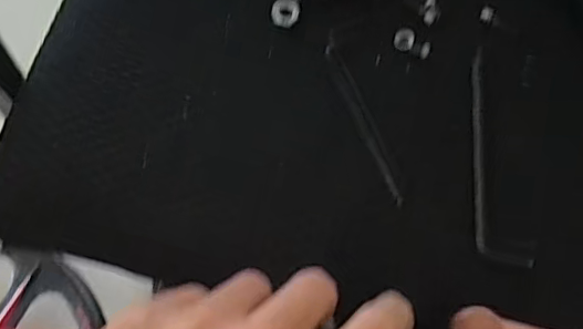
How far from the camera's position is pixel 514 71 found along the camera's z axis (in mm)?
364

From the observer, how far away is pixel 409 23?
382 millimetres

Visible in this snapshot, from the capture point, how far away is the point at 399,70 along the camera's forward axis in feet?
1.23

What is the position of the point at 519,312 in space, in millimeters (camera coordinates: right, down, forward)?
(118, 77, 323)

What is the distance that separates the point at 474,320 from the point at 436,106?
0.565 feet

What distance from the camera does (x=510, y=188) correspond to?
0.34 metres

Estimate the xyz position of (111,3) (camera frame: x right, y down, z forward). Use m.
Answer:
(-0.118, -0.105, 0.399)

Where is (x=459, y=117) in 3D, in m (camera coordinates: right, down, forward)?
(0.097, -0.027, 0.359)

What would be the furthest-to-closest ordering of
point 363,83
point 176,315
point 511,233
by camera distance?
point 363,83, point 511,233, point 176,315

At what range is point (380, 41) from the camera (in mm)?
380

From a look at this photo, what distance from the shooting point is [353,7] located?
0.39 metres

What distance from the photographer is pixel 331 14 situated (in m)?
0.38

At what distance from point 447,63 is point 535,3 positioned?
6.5 cm

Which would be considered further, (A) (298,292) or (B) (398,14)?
(B) (398,14)

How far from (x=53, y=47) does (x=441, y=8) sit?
0.25 meters

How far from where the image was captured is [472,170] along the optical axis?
0.35 meters

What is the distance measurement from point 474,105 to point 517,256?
0.09m

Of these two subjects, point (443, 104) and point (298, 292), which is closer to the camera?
point (298, 292)

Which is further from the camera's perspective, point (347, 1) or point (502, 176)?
point (347, 1)

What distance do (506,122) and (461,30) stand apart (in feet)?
0.21

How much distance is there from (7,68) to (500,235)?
1.010 feet

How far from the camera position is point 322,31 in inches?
15.00

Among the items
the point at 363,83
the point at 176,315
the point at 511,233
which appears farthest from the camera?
the point at 363,83
